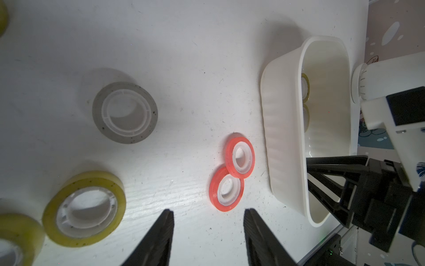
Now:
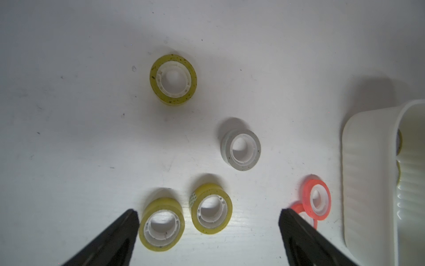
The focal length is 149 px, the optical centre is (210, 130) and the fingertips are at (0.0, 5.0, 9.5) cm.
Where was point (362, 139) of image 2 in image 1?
[275, 86]
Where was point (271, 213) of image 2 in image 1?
[193, 186]
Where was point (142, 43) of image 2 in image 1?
out of view
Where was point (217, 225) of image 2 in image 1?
[104, 227]
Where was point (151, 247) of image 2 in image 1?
out of view
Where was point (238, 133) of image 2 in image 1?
[114, 90]
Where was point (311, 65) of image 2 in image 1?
out of view
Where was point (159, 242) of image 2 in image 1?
out of view
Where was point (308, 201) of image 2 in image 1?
[231, 161]
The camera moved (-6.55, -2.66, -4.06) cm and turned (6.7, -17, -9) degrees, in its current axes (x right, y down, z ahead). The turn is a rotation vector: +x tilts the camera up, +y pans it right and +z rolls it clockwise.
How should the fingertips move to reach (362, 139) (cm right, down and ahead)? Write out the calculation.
Same point in image 1: (275, 86)
Lens distortion: small, but non-square pixels can throw off triangulation
Estimated depth ≈ 20.5 cm
Right of the camera = (x - centre x) × depth / focal length = (362 - 210) × 20.5 / 149 = 20.9 cm
Down from the camera = (y - centre y) × depth / focal length = (139 - 130) × 20.5 / 149 = 1.2 cm
From the fingertips = (right, down, depth) - fingertips = (20.9, 1.2, 20.5) - (0.0, 5.0, 9.5) = (20.9, -3.8, 11.0) cm
Between the fingers? no
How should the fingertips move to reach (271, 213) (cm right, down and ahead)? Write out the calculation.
Same point in image 1: (193, 186)
Lens distortion: small
With the camera's turn undone = (193, 186) rotated by (-6.7, 17, 9) degrees = (227, 207)
Disparity in x = 227 - 271 = -44 px
Pixels from centre = 227 - 210 = 17 px
Depth = (focal length × move right - pixels from centre × move ahead) / disparity = (149 × (-6.55) - 17 × (-4.06)) / (-44) = (-975.95 - (-69.02)) / (-44) = -906.93 / (-44) = 20.6 cm
Right of the camera ≈ 8.5 cm
Down from the camera ≈ 10.7 cm
From the fingertips = (right, down, depth) - fingertips = (8.5, 10.7, 20.6) - (0.0, 5.0, 9.5) = (8.5, 5.7, 11.1) cm
Between the fingers? no
